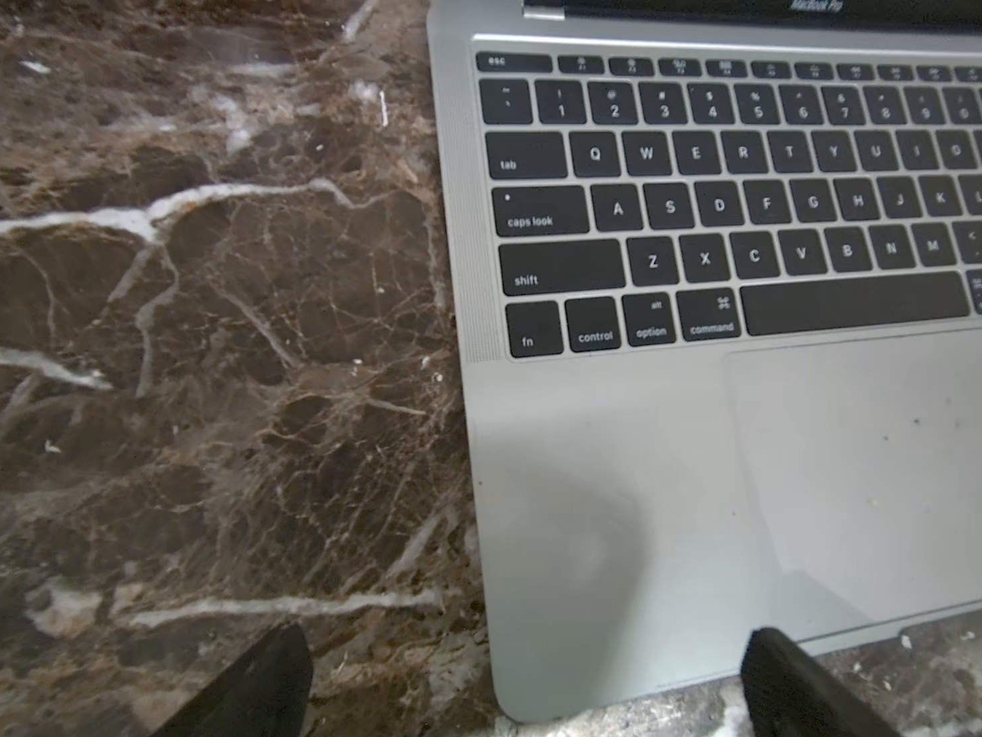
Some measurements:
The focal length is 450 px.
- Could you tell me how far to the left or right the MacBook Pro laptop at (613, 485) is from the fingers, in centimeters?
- Right: 2.8cm
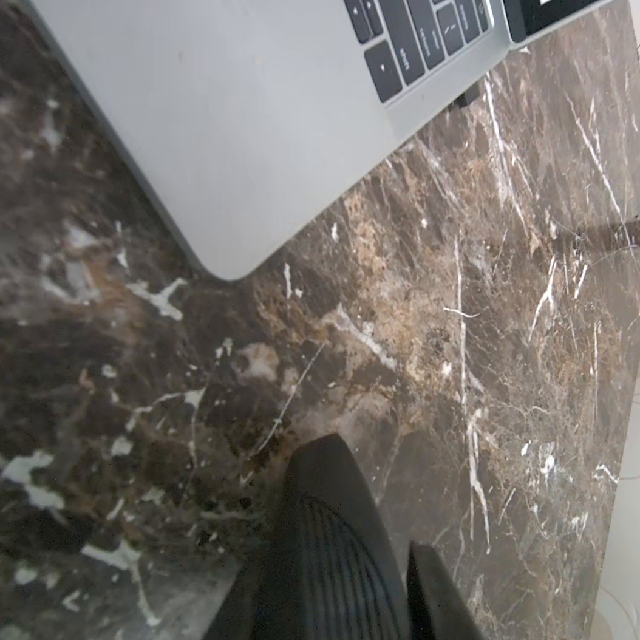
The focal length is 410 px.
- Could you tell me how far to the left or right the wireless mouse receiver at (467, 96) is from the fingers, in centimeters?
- Right: 6.1cm
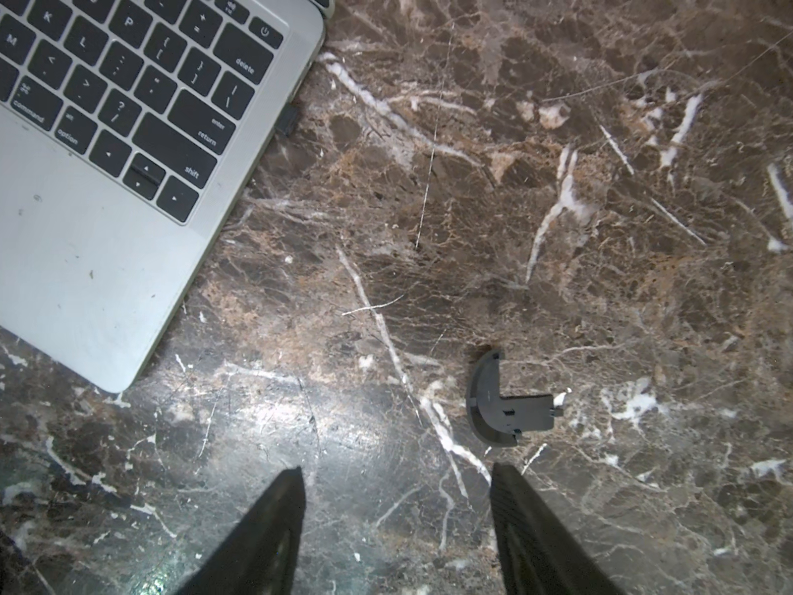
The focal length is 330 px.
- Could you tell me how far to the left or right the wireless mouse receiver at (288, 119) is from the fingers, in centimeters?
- Left: 5.6cm
